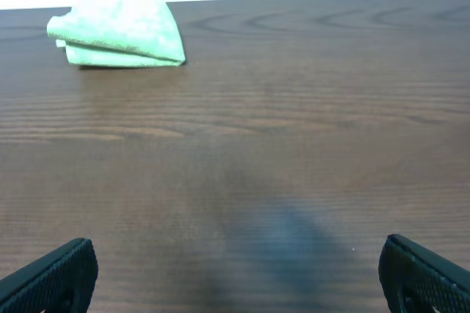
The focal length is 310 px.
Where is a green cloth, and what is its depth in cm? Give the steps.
Position in the image: (118, 32)
Opposite edges: (48, 33), (179, 33)
Size in pixels = 179 - 48 = 131 px
Real size ≈ 15.2 cm
Depth = focal length * real size / size in pixels = 310 * 15.2 / 131 = 36.0 cm
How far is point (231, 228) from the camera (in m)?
0.25
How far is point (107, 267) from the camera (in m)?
0.23
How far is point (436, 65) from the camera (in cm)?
40.5
